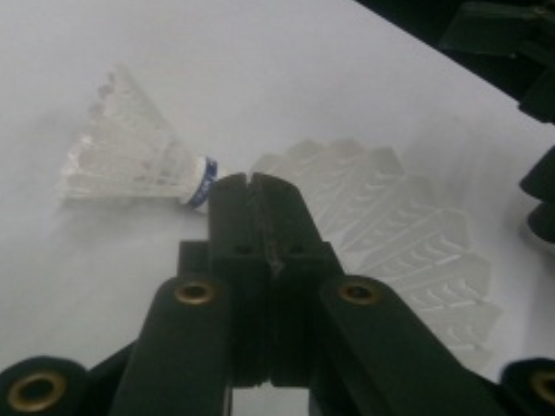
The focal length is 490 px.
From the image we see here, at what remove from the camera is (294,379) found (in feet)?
0.275

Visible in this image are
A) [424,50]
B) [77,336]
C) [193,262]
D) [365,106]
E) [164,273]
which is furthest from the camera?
[424,50]

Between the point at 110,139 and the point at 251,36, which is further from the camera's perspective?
the point at 251,36

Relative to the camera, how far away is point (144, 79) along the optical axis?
28.7 centimetres

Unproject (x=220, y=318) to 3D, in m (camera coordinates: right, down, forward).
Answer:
(-0.008, 0.015, 0.068)

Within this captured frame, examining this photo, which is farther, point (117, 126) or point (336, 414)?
point (117, 126)

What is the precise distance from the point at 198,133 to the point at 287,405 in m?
0.152

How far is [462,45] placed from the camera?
0.264 metres

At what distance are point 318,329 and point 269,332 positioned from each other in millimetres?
12

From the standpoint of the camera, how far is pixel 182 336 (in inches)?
2.52

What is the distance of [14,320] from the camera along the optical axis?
17.5cm

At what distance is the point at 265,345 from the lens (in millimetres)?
83

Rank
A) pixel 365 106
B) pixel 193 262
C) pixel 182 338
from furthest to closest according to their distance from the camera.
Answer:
pixel 365 106
pixel 193 262
pixel 182 338

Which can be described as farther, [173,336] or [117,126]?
[117,126]

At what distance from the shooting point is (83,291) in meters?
0.193

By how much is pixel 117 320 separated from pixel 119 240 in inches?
1.53

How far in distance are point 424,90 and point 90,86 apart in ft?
0.855

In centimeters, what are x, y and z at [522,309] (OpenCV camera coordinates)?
(13.2, 5.5, 29.2)

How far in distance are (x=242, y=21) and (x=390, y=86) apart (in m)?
0.124

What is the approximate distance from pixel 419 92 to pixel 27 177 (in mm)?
300

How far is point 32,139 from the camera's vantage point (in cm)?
22.8

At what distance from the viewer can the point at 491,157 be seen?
37.5 centimetres

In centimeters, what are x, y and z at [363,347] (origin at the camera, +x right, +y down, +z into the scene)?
(1.0, 1.7, 6.3)
